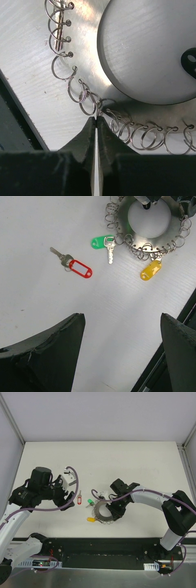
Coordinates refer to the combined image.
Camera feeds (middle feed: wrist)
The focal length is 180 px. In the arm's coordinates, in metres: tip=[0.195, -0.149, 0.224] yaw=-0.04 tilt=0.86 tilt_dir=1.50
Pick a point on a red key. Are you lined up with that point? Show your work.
Red key: at (79, 268)
Where the gripper would land if it went straight down: (119, 303)
Error right in the image ≈ -0.080 m
Error up in the image ≈ 0.068 m
Image right, in the arm's axes = (cos(yaw), sin(yaw)) = (cos(-0.04), sin(-0.04)) = (0.999, -0.040)
Image up, in the arm's axes = (-sin(yaw), cos(yaw)) = (0.040, 0.999)
Move = error right × image right + error up × image up = -0.080 × (0.999, -0.040) + 0.068 × (0.040, 0.999) = (-0.077, 0.071) m
Target = tip + move = (0.195, -0.149) + (-0.077, 0.071) = (0.118, -0.078) m
Length of the move = √((-0.077)² + 0.071²) = 0.105 m
Lined up (within 0.02 m)? 0.105 ≥ 0.02, so no
